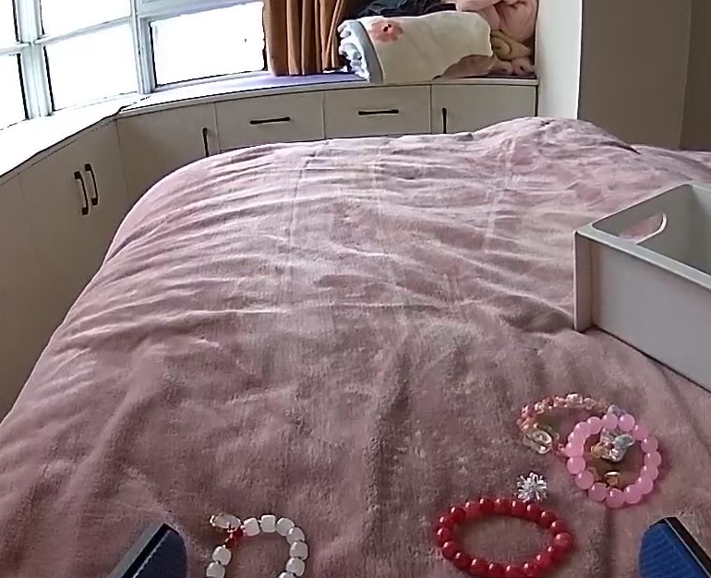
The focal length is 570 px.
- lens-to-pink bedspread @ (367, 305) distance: 0.514m
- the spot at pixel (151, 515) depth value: 0.308m
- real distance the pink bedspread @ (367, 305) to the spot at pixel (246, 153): 0.548m
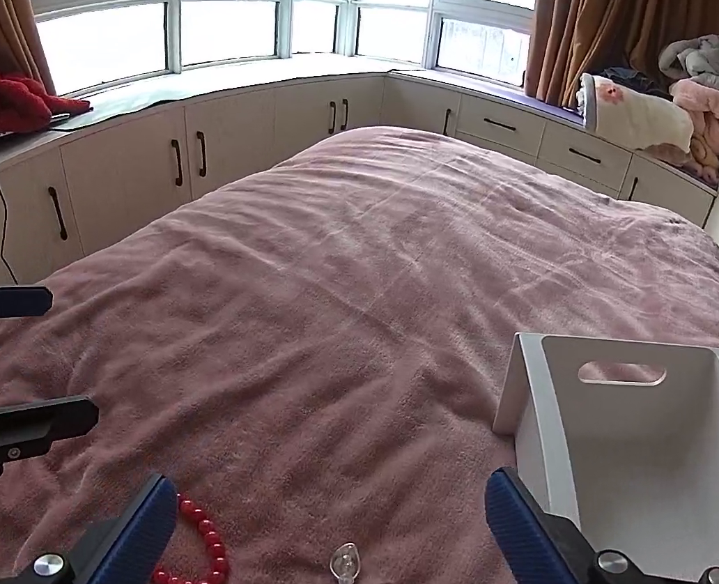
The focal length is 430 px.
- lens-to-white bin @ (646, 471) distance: 0.271m
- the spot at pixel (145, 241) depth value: 0.491m
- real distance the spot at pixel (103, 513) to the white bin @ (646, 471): 0.416m
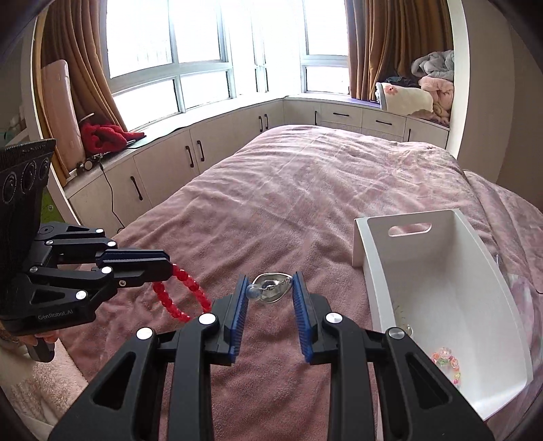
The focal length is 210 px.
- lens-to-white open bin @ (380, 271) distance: 0.197m
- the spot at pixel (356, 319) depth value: 0.249m
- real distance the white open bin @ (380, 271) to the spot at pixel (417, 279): 0.148m
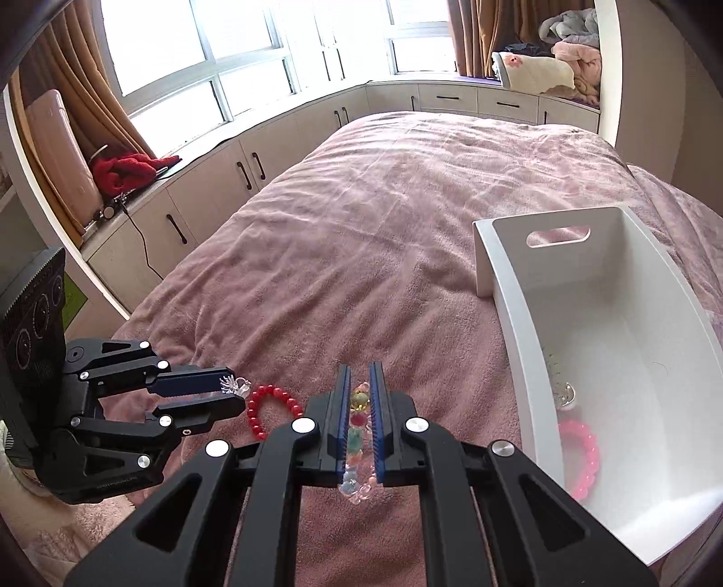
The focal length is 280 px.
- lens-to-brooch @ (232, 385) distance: 0.156m
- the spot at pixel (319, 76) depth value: 1.839m
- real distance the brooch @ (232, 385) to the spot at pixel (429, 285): 0.229m
